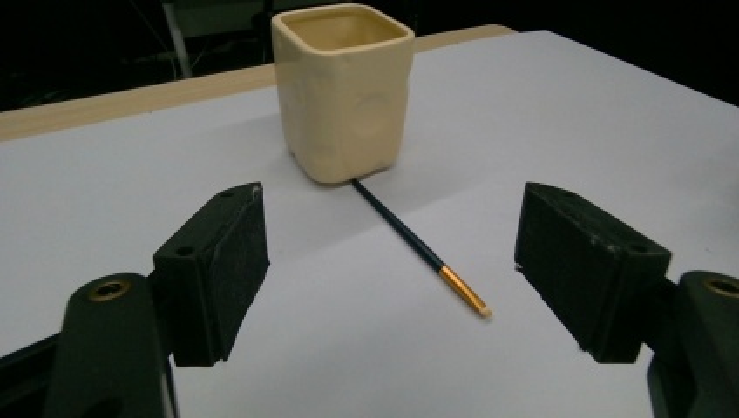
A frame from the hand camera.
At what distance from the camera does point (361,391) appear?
roughly 0.196 metres
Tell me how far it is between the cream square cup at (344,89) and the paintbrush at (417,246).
roughly 0.116 metres
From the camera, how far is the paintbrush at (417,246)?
roughly 0.264 metres
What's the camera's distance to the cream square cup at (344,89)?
roughly 0.245 metres
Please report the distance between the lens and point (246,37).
roughly 2.027 metres
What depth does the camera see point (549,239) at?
roughly 0.086 metres
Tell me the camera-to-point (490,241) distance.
roughly 0.275 metres
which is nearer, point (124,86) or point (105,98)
point (105,98)
